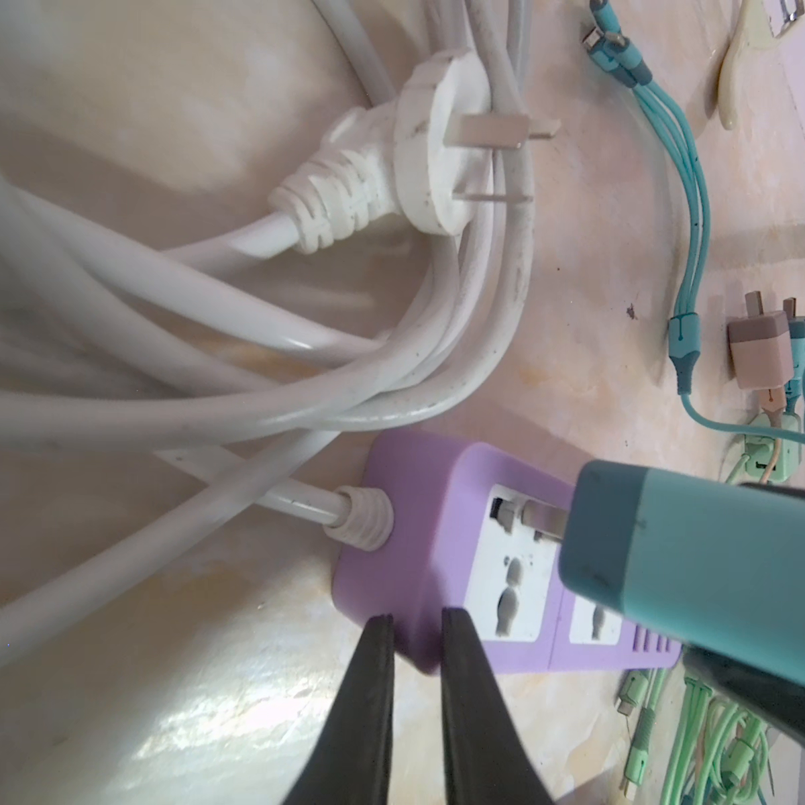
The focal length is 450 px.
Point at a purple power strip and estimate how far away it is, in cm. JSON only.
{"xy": [435, 473], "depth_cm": 10.0}
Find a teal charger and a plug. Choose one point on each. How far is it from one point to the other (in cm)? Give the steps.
Teal charger: pixel (739, 568), depth ≈ 7.2 cm
Plug: pixel (757, 333), depth ≈ 30.0 cm
Difference in the image plane ≈ 18.6 cm
Depth difference = 30.0 - 7.2 = 22.8 cm
Total distance = sqrt(difference in the image plane^2 + depth difference^2) = sqrt(18.6^2 + 22.8^2) = 29.4 cm
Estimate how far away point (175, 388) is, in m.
0.07
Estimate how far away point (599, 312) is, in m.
0.20
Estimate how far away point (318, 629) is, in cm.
11.2
